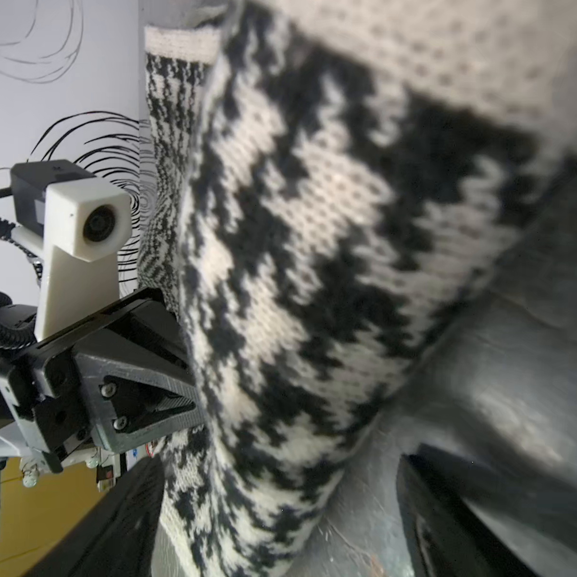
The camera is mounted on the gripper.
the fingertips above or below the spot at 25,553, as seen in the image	above
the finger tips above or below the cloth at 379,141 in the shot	below
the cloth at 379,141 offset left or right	0.6 in to the right
